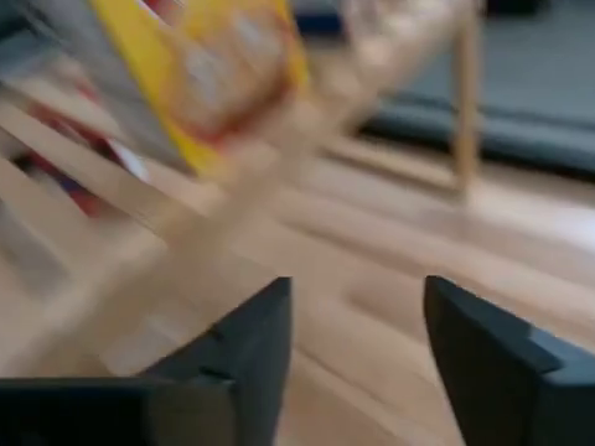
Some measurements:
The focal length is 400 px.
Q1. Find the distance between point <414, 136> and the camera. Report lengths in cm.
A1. 39.2cm.

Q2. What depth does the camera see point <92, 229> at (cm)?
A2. 14.8cm.

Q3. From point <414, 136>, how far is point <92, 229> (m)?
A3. 0.322m.

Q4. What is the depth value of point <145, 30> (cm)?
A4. 12.8cm.

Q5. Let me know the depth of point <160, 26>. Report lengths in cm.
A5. 13.0cm.

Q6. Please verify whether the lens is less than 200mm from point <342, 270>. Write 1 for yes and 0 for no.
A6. 0

